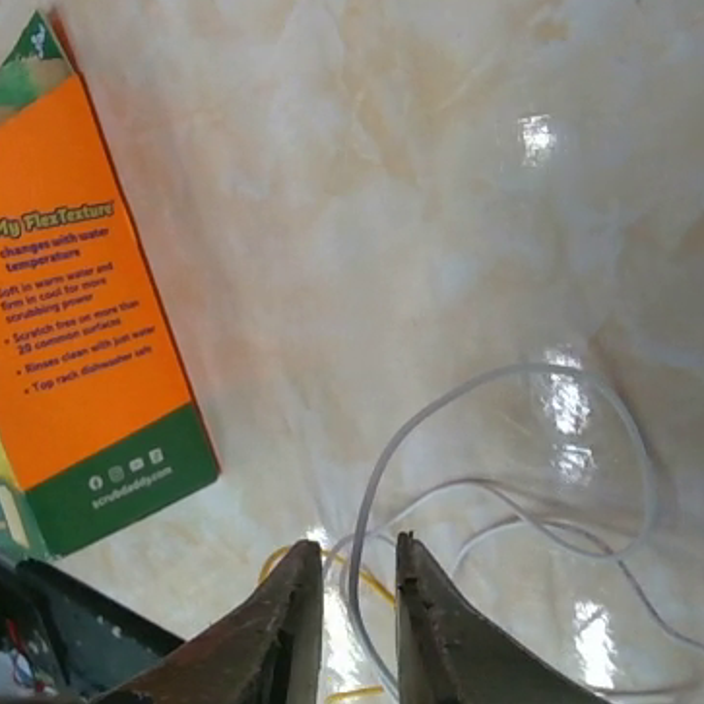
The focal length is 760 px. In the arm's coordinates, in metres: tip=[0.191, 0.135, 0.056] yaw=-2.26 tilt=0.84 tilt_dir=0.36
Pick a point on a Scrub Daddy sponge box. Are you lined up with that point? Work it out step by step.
Scrub Daddy sponge box: at (0, 264)
Going straight down, the gripper lands at: (503, 467)
Gap right in the image ≈ -0.144 m
Gap up in the image ≈ 0.030 m
Image right, in the arm's axes = (cos(yaw), sin(yaw)) = (cos(-2.26), sin(-2.26)) = (-0.636, -0.772)
Image up, in the arm's axes = (-sin(yaw), cos(yaw)) = (0.772, -0.636)
Move = gap right * image right + gap up * image up = -0.144 * (-0.636, -0.772) + 0.030 * (0.772, -0.636) = (0.115, 0.092) m
Target = tip + move = (0.191, 0.135) + (0.115, 0.092) = (0.306, 0.227) m
Distance to move = sqrt(0.115^2 + 0.092^2) = 0.147 m
Lined up (within 0.02 m)? 0.147 >= 0.02, so no
